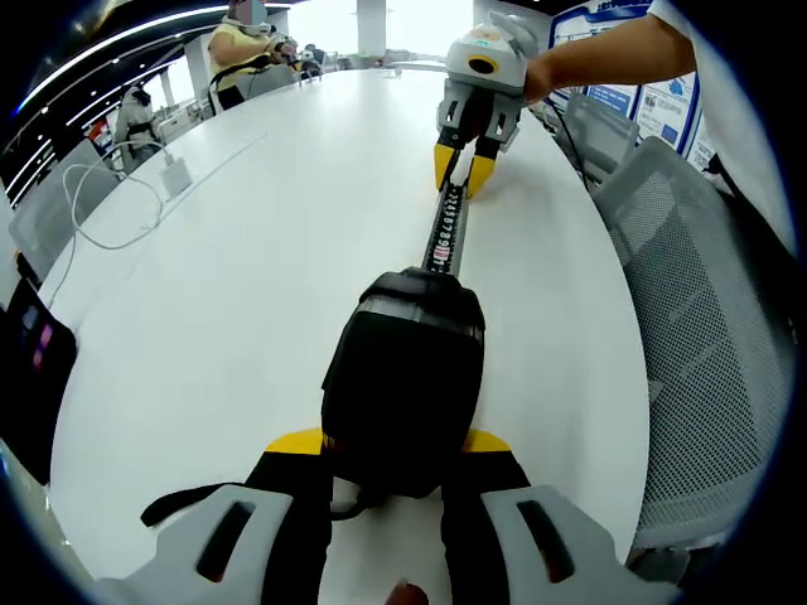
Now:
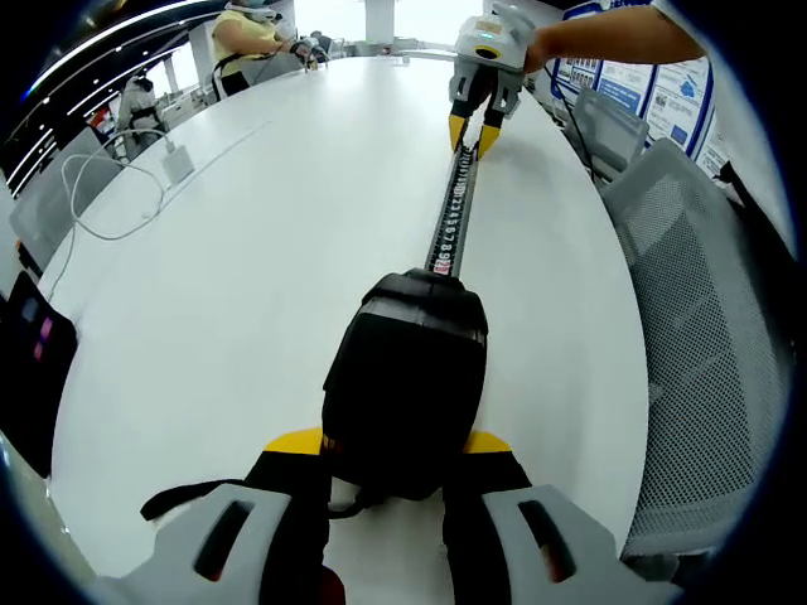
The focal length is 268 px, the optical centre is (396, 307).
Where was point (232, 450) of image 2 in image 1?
[231, 454]
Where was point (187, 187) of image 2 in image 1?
[185, 199]
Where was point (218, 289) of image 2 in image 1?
[218, 297]
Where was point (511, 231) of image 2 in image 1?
[503, 236]
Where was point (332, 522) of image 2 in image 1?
[334, 523]
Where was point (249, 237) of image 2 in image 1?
[247, 247]
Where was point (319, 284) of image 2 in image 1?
[317, 291]
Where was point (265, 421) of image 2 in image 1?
[265, 425]
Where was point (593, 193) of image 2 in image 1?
[584, 197]
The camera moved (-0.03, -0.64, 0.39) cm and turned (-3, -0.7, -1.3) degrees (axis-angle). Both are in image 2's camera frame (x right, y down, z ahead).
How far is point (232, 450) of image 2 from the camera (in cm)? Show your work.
In image 1: (231, 454)
Lens distortion: too large to triangulate
Estimated depth ≈ 12.4 cm
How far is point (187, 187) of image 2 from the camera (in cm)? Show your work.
In image 1: (185, 199)
Lens distortion: too large to triangulate
Estimated depth ≈ 27.9 cm
